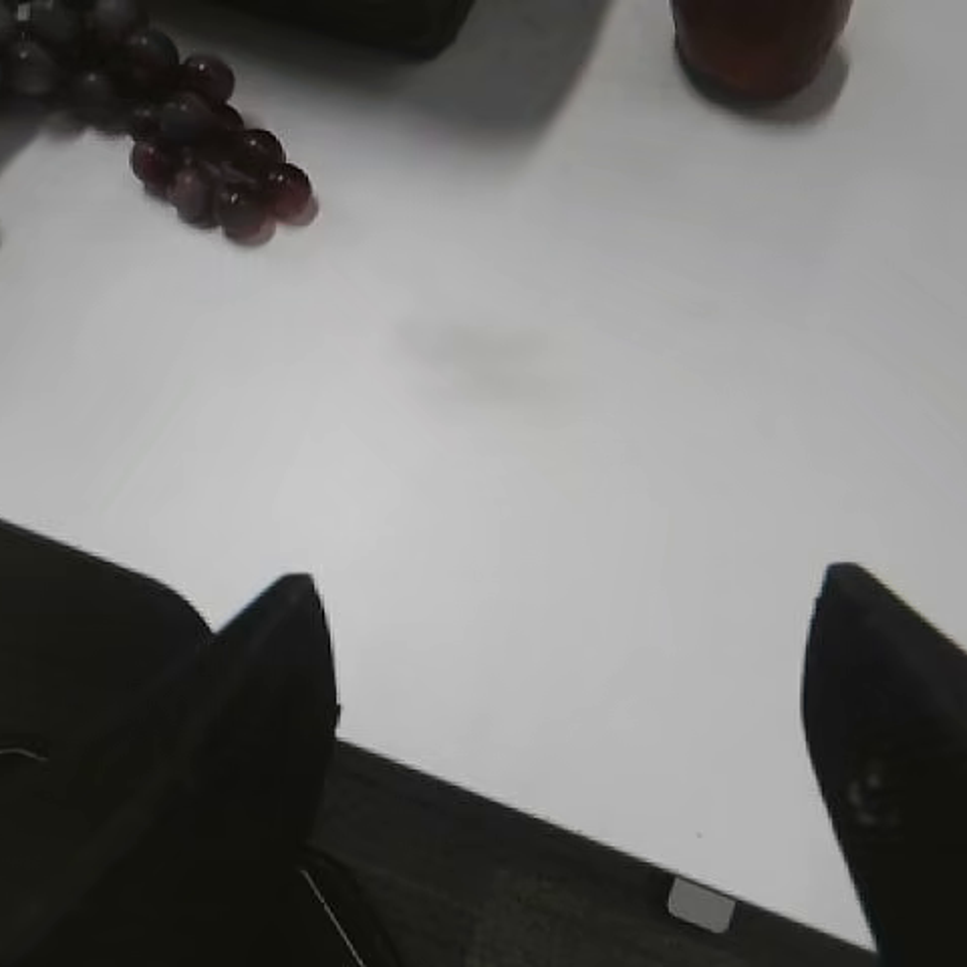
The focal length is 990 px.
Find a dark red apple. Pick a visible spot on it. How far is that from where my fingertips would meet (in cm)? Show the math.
Where the fingertips would meet: at (577, 654), depth ~ 12.1 cm
Dark red apple: at (754, 45), depth ~ 33.5 cm
Forward = object depth - fingertip depth = 33.5 - 12.1 = 21.4 cm
Right of the fingertips ~ 5.8 cm
Down from the fingertips ~ -16.1 cm
Distance = sqrt(forward**2 + right**2 + down**2) = sqrt(21.4**2 + 5.8**2 + (-16.1)**2) = 27.4 cm
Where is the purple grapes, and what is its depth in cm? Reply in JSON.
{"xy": [200, 152], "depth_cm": 32.9}
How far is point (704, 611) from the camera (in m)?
0.284
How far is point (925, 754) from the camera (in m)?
0.087
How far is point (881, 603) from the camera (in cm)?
10.5
